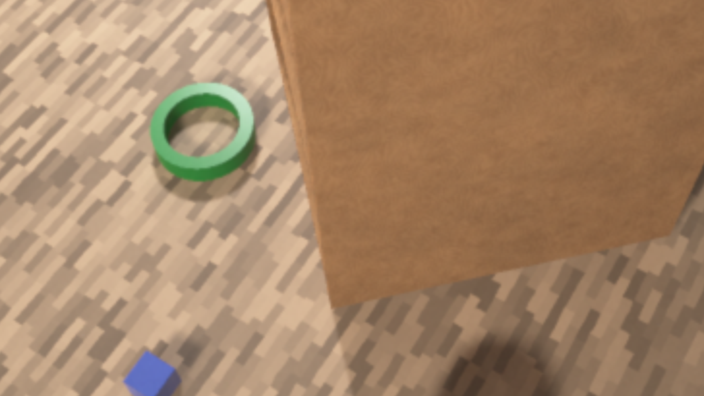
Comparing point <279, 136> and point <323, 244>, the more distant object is point <279, 136>.
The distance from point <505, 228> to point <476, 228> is 2.8 cm.
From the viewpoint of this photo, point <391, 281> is 87.2 cm away.
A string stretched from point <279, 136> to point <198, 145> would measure 8.2 cm.
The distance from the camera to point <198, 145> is 98.6 cm.
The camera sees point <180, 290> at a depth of 90.9 cm.
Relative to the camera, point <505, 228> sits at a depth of 83.2 cm.
